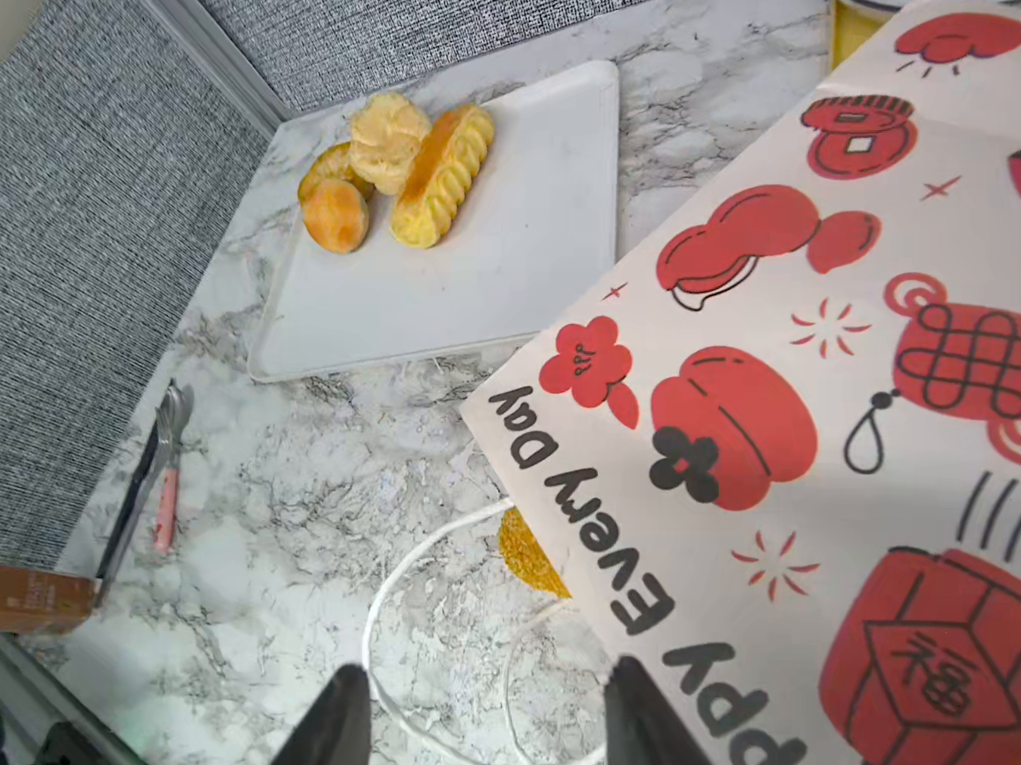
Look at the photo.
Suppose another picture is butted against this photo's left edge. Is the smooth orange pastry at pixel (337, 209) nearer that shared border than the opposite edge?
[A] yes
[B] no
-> [A] yes
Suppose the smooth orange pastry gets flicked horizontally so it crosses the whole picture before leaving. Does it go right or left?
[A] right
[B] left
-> [A] right
